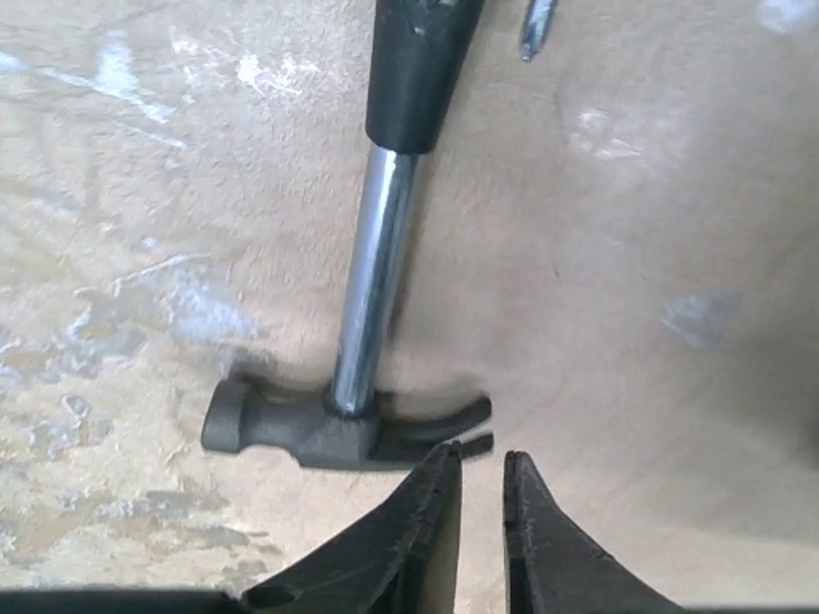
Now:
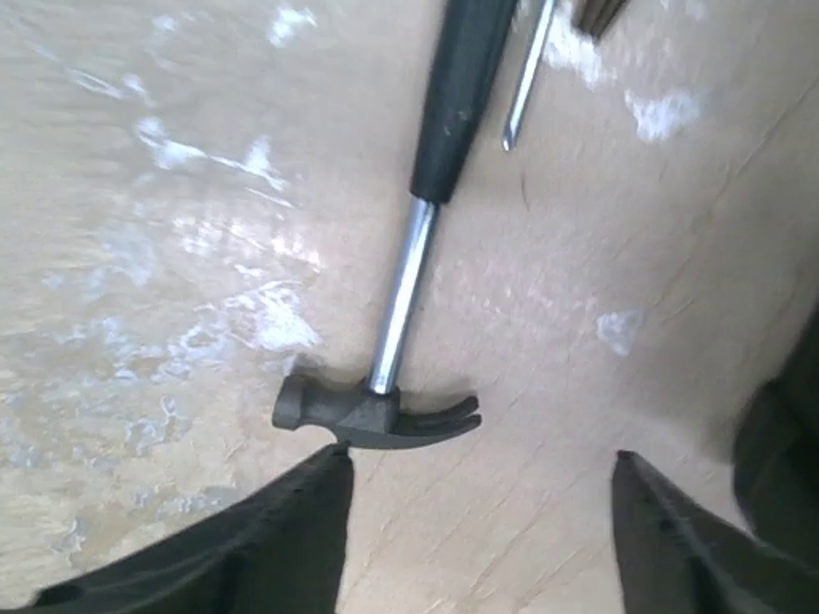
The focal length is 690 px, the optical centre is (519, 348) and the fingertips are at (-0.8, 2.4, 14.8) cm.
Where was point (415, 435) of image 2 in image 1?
[401, 458]
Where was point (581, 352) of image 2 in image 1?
[640, 345]
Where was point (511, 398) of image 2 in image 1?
[536, 401]
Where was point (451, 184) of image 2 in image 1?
[436, 121]
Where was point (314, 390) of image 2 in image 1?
[258, 406]
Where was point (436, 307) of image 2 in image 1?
[425, 285]
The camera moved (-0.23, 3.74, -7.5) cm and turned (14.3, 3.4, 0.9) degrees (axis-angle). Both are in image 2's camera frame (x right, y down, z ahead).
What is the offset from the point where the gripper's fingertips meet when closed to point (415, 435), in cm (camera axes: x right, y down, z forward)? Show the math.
Same point in image 1: (401, 458)
Lens distortion: small
Corrected for the turn = (401, 458) rotated by (-14.3, -3.4, -0.9) degrees = (351, 651)
Disparity in y = 651 − 435 = 216 px
Pixels from centre = 651 − 348 = 303 px
Depth = (focal length × move down − pixels from centre × move ahead) / disparity = (690 × 3.74 − 303 × (-7.5)) / 216 = (2580.6 − (-2272.5)) / 216 = 4853.1 / 216 = 22.5 cm
Right of the camera = (x − centre x) × depth / focal length = (415 − 519) × 22.5 / 690 = -3.4 cm
Down from the camera = (y − centre y) × depth / focal length = (435 − 348) × 22.5 / 690 = 2.8 cm
Offset = (right, down, depth) − fingertips = (-3.4, 2.8, 22.5) − (-0.8, 2.4, 14.8) = (-2.6, 0.4, 7.7) cm
Between the fingers? no
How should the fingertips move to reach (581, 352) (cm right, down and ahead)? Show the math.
Same point in image 1: (640, 345)
Lens distortion: small
Corrected for the turn = (640, 345) rotated by (-14.3, -3.4, -0.9) degrees = (602, 518)
Disparity in y = 518 − 352 = 166 px
Pixels from centre = 518 − 348 = 170 px
Depth = (focal length × move down − pixels from centre × move ahead) / disparity = (690 × 3.74 − 170 × (-7.5)) / 166 = (2580.6 − (-1275)) / 166 = 3855.6 / 166 = 23.2 cm
Right of the camera = (x − centre x) × depth / focal length = (581 − 519) × 23.2 / 690 = 2.1 cm
Down from the camera = (y − centre y) × depth / focal length = (352 − 348) × 23.2 / 690 = 0.1 cm
Offset = (right, down, depth) − fingertips = (2.1, 0.1, 23.2) − (-0.8, 2.4, 14.8) = (2.9, -2.3, 8.4) cm
Between the fingers? no
